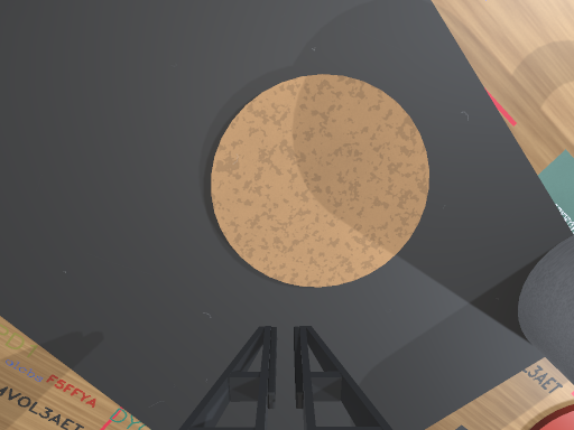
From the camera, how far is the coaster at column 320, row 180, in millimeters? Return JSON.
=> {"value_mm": 170}
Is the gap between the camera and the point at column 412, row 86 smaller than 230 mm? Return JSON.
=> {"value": true}
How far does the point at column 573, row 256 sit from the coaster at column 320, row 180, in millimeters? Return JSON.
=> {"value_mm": 131}
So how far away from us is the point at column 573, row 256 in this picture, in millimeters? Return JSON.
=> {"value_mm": 179}
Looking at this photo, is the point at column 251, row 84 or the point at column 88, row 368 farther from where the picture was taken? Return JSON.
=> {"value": "point at column 88, row 368"}
